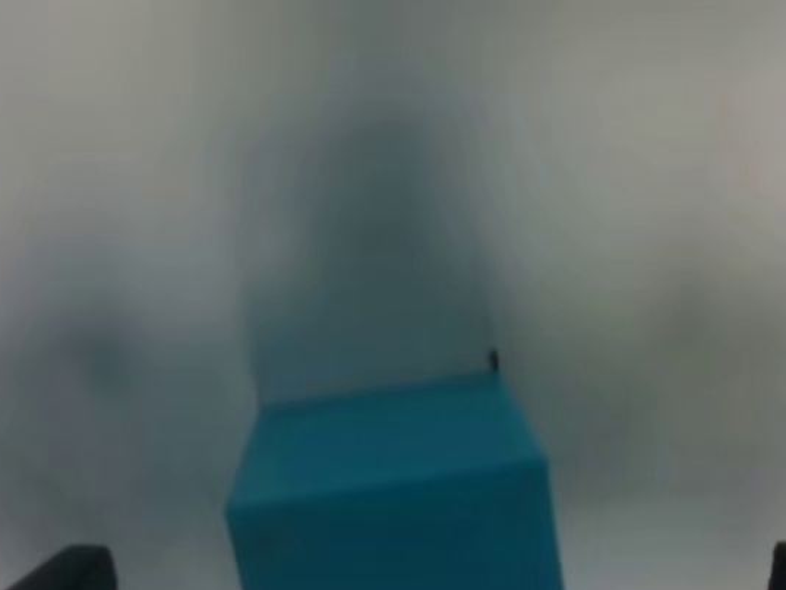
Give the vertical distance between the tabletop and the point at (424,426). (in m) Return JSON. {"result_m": 0.017}
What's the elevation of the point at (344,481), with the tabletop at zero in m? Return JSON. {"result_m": 0.037}
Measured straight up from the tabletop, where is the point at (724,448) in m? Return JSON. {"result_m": 0.000}
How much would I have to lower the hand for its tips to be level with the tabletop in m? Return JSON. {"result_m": 0.032}
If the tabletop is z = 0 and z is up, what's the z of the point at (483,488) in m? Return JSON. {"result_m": 0.040}
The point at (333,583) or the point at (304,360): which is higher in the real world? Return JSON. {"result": "point at (333,583)"}
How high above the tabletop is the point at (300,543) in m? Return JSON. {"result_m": 0.041}
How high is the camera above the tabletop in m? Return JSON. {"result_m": 0.144}
